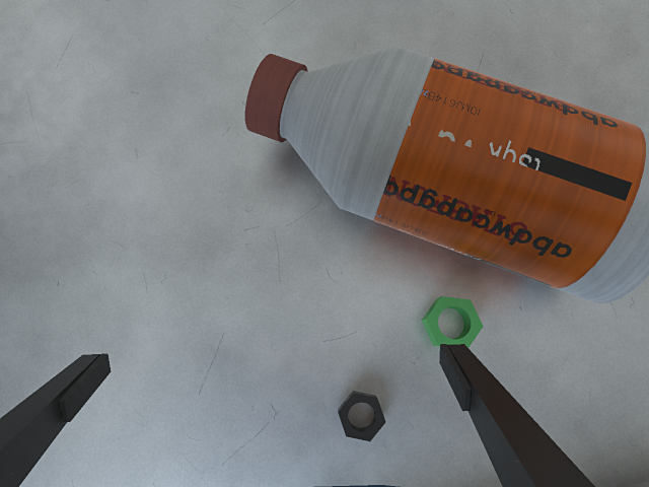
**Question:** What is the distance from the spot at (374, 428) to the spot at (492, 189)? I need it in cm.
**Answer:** 10 centimeters

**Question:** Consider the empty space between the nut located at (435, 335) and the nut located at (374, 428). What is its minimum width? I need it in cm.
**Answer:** 3 centimeters

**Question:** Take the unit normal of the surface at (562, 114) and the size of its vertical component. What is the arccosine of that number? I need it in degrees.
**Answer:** 28 deg

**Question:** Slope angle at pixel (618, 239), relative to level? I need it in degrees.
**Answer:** 36 deg

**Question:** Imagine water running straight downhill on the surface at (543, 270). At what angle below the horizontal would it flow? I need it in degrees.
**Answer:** 76 deg

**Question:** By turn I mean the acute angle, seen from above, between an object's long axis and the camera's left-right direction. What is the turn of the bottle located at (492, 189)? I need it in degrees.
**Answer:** 21 deg

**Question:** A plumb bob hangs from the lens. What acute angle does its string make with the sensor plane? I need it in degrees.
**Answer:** 78 deg

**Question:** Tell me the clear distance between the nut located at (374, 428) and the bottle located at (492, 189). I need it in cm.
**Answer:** 6 centimeters

